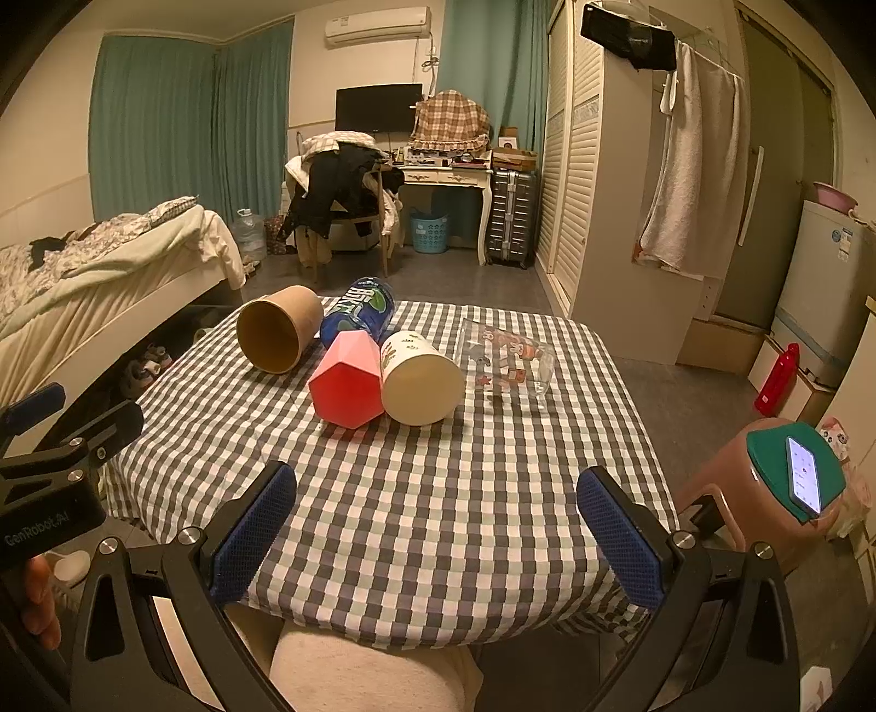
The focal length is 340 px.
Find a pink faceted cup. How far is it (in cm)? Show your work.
Location: (346, 381)
Edge pixels: (307, 383), (381, 378)
Span in the image = √((381 − 307)² + (383 − 378)²) = 74 px
Real span ≈ 6.3 cm
Depth = focal length × real span / span in the image = 340 × 6.3 / 74 = 28.9 cm
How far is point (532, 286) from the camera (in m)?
2.06
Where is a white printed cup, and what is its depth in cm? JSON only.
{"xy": [419, 378], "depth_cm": 28.3}
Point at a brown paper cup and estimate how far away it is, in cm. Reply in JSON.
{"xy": [280, 336], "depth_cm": 40.5}
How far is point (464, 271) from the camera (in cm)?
224.4
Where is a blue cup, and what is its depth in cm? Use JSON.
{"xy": [359, 310], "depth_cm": 35.4}
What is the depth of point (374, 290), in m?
0.40
